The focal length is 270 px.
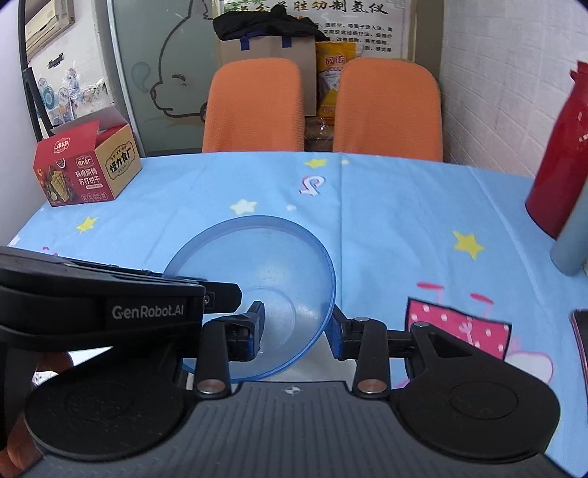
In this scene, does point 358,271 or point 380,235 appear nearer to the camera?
point 358,271

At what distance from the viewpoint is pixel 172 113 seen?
1.388 m

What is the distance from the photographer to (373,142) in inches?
32.60

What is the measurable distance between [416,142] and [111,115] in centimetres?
85.5

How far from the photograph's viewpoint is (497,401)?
1.63 inches

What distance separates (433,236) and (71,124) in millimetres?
662

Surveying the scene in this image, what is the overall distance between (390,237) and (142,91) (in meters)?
1.683

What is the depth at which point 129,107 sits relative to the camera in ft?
4.466

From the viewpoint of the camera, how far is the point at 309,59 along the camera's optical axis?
0.936m

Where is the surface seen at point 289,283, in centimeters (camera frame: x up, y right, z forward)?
(-2.4, -0.2, 15.2)

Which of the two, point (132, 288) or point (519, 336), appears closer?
point (132, 288)

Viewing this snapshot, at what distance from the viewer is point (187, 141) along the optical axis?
151.6 cm

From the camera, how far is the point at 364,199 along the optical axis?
37.5 centimetres

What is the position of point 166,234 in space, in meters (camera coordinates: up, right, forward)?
(0.008, -0.172, 0.343)

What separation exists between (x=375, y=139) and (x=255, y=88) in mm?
427

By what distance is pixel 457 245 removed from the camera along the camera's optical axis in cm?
29.8

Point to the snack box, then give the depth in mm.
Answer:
[86,169], 376 mm
